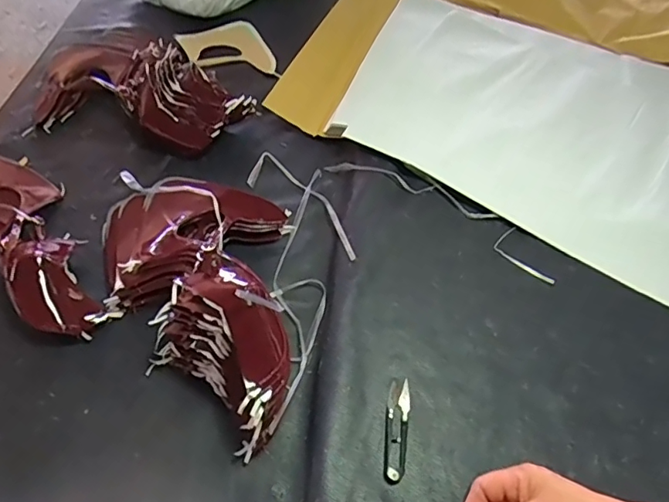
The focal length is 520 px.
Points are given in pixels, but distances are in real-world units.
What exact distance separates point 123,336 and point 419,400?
1.095ft

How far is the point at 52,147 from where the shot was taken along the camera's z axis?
0.762 metres

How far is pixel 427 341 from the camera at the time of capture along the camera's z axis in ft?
1.891

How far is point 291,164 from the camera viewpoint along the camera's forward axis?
754mm

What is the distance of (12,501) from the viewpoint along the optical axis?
19.28 inches

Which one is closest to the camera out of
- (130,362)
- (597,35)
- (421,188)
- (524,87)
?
(130,362)

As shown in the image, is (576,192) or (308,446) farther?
(576,192)

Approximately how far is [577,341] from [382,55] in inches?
18.75

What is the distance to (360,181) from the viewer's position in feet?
2.290

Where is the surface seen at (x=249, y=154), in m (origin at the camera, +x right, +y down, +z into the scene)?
(-0.124, -0.141, 0.768)

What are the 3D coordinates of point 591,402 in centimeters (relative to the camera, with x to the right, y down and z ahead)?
(26.9, 15.9, 54.8)

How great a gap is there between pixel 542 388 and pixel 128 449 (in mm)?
431

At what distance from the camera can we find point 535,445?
518 millimetres

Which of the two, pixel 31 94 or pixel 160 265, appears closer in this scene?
pixel 160 265

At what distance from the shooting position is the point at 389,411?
1.723 feet

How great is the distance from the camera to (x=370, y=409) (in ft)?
1.725

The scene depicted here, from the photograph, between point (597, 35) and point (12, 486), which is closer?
point (12, 486)

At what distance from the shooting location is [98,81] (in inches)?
30.41

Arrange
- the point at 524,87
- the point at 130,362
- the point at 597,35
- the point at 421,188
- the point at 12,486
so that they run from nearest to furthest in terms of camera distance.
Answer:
the point at 12,486 → the point at 130,362 → the point at 421,188 → the point at 524,87 → the point at 597,35

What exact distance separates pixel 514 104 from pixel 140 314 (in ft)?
1.926

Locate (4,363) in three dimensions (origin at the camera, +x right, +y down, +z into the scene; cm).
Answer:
(-36.1, 12.3, 57.3)

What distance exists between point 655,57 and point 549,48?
18.6 centimetres

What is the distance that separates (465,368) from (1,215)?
0.602 metres
